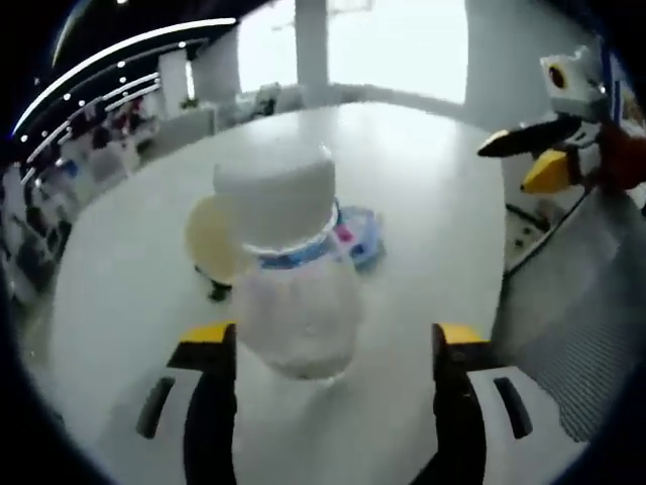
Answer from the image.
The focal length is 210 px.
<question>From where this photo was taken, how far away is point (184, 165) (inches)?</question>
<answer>Looks like 21.7 in.</answer>
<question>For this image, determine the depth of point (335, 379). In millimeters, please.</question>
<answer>Estimated at 154 mm.</answer>
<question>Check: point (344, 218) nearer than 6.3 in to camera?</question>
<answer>No</answer>
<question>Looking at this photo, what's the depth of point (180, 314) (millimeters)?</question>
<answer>Roughly 189 mm from the viewpoint.</answer>
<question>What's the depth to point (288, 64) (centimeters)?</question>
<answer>It's roughly 259.2 cm from the lens.</answer>
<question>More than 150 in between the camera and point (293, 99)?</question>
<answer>No</answer>
